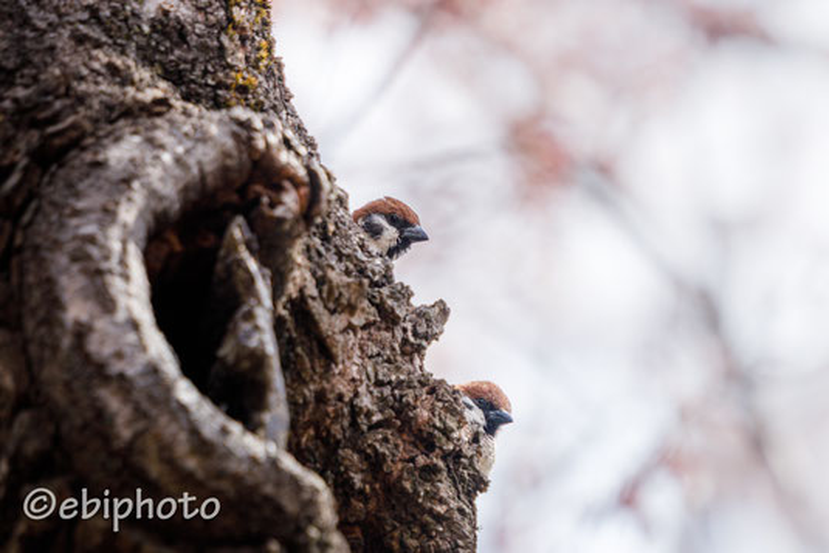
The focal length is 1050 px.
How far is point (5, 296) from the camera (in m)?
0.244
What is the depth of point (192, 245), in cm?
25.8
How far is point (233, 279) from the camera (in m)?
0.252
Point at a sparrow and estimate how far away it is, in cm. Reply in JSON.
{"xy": [485, 417], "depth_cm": 46.4}
